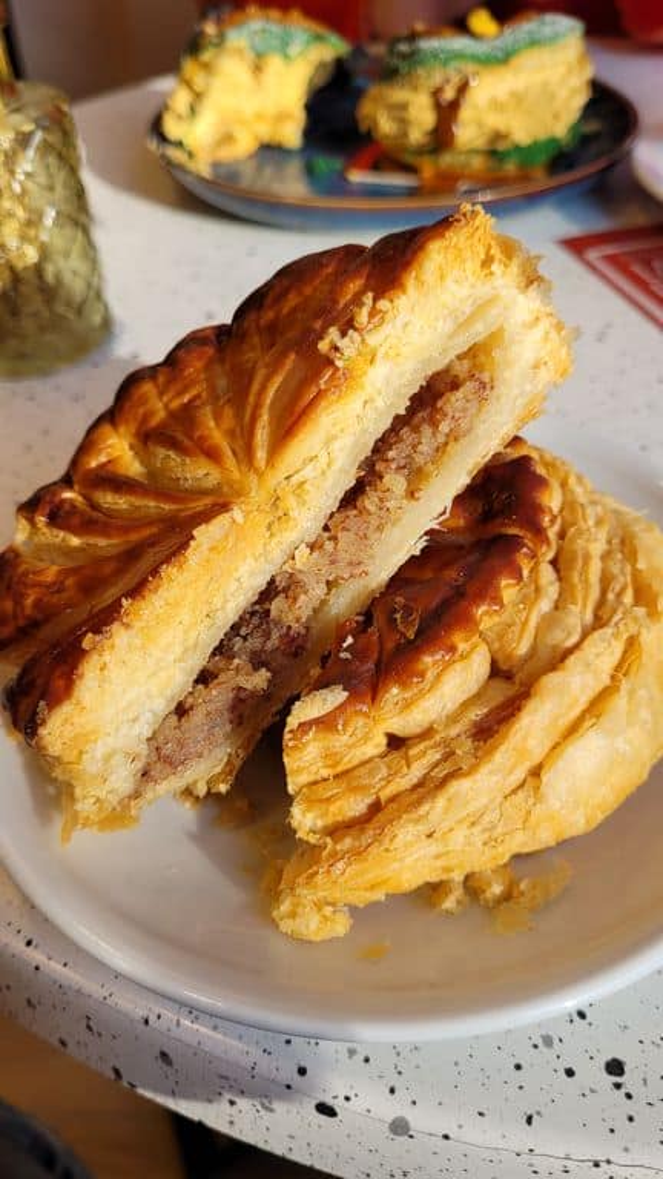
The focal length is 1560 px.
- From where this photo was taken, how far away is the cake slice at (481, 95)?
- Approx. 64.3 cm
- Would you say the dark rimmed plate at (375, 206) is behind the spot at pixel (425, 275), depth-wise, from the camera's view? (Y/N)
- Y
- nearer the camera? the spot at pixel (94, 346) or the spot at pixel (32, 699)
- The spot at pixel (32, 699)
